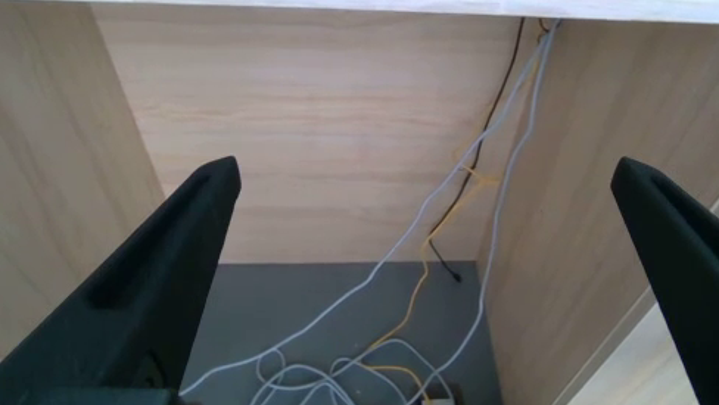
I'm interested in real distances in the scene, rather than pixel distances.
A straight line from the spot at (49, 265) to the spot at (299, 39) would be 48 cm long.
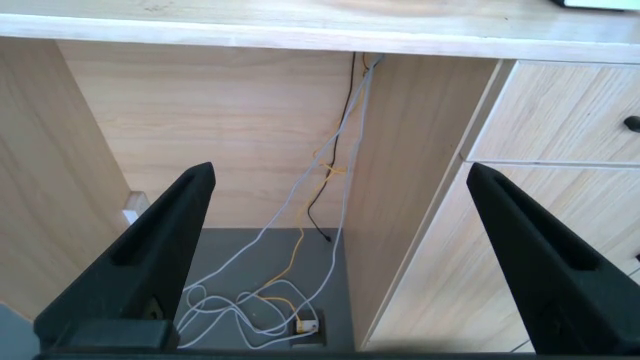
A straight line from the spot at (294, 285) to the spot at (410, 172) would be 72 cm long.
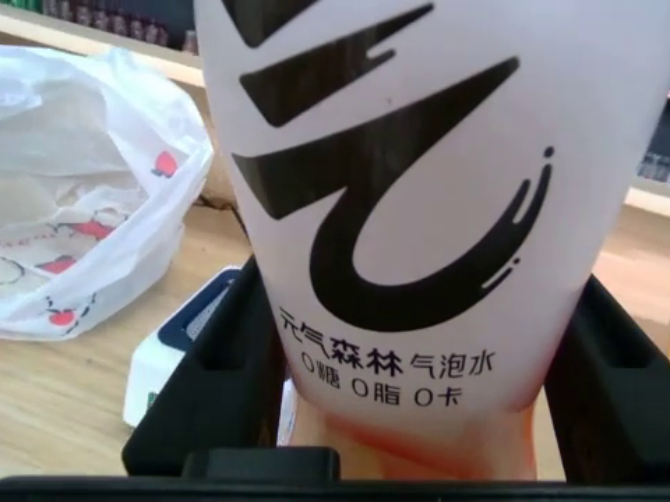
A straight line from the spot at (155, 253) to the spot at (109, 446) would be 16 cm long.
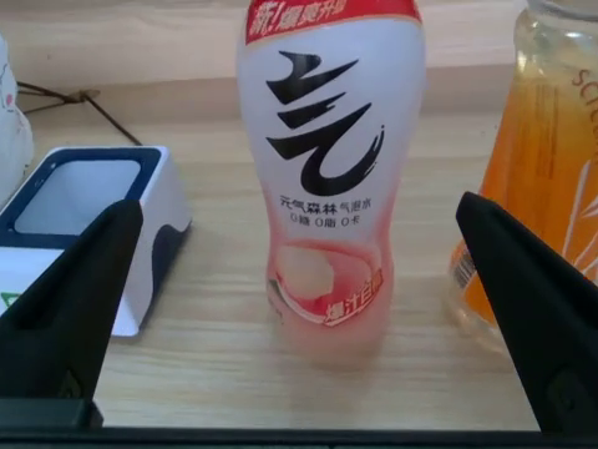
A straight line from the spot at (197, 39) to the spot at (23, 339) would be 53 cm long.
